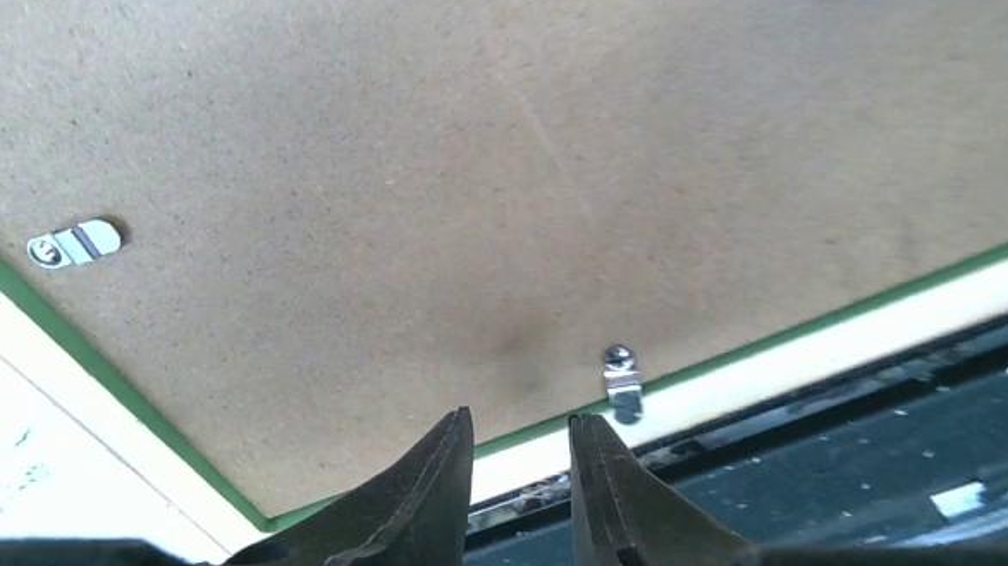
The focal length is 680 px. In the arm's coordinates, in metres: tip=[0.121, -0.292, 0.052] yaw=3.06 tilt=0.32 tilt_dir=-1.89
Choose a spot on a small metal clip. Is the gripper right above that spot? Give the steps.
Small metal clip: at (621, 381)
Where the gripper would land: (522, 371)
Offset right in the picture ≈ 0.025 m
Offset up in the picture ≈ -0.001 m
Picture right, in the arm's axes = (cos(yaw), sin(yaw)) = (cos(3.06), sin(3.06)) = (-0.997, 0.082)
Picture up, in the arm's axes = (-sin(yaw), cos(yaw)) = (-0.082, -0.997)
Move = offset right · picture right + offset up · picture up = 0.025 · (-0.997, 0.082) + (-0.001) · (-0.082, -0.997) = (-0.025, 0.003) m
New position = tip + move = (0.121, -0.292) + (-0.025, 0.003) = (0.096, -0.289) m
Distance to move = √((-0.025)² + 0.003²) = 0.025 m
Lined up (within 0.02 m)? 0.025 ≥ 0.02, so no
